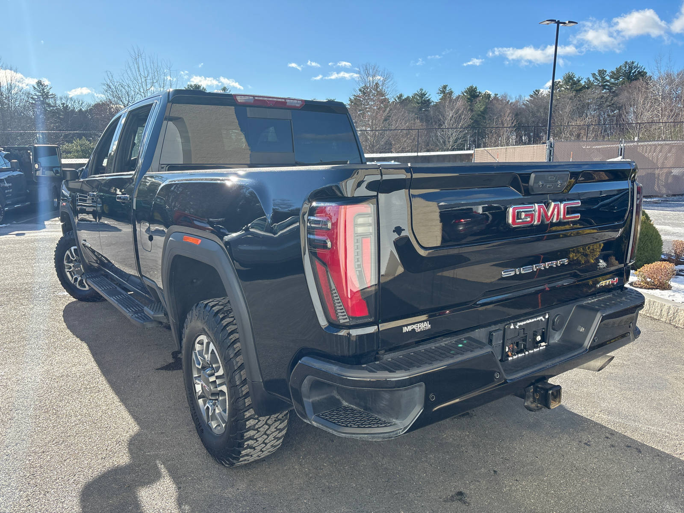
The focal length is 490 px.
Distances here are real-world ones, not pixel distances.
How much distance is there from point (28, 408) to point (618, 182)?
13.1 ft

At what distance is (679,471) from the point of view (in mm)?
2602

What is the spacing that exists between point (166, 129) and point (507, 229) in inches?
104

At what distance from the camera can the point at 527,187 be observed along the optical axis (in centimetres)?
223

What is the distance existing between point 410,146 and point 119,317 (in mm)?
26727

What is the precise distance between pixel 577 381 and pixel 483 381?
2065mm

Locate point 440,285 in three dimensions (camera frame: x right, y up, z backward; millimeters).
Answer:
(414, -122, -2047)

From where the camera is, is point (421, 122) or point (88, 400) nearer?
point (88, 400)

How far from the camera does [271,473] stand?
104 inches

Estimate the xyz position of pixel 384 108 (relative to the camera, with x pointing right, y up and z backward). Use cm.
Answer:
(339, 1166, -3862)

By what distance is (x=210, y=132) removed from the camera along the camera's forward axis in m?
3.83

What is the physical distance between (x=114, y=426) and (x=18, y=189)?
1399 centimetres

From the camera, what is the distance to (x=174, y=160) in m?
3.65

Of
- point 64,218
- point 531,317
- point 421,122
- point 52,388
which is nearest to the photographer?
point 531,317

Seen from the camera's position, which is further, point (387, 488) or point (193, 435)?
point (193, 435)

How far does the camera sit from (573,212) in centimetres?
244

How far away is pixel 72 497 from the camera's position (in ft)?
8.04

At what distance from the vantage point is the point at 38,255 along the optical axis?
9.04 m

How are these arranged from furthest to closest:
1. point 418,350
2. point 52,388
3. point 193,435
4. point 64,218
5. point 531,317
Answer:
point 64,218, point 52,388, point 193,435, point 531,317, point 418,350

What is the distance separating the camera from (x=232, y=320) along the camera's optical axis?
2463 mm

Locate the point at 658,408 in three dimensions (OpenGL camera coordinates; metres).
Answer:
(2.12, -1.02, -3.28)

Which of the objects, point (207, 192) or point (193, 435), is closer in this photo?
point (207, 192)

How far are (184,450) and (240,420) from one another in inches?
27.2
